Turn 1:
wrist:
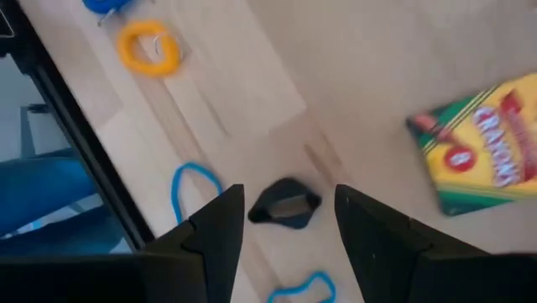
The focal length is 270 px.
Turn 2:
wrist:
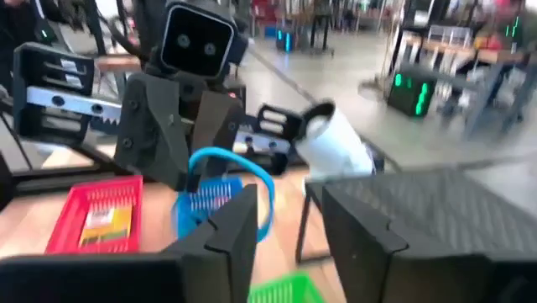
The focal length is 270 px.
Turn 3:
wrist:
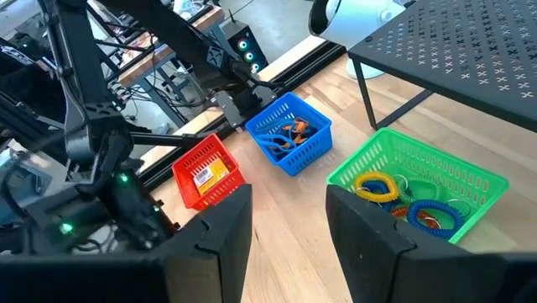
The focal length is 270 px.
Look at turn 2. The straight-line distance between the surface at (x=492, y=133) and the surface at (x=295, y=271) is 357 cm.
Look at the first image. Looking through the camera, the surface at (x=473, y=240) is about 18 cm away.
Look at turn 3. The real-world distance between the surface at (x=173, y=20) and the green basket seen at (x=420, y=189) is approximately 46 cm.
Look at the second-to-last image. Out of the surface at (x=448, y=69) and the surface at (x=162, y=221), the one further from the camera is the surface at (x=448, y=69).
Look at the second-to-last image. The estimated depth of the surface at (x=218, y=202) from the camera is 51 cm.
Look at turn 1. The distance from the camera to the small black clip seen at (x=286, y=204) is 20 cm.
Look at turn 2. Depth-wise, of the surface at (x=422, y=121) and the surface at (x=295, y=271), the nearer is the surface at (x=295, y=271).
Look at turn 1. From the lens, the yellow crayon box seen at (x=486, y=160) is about 17 cm away.
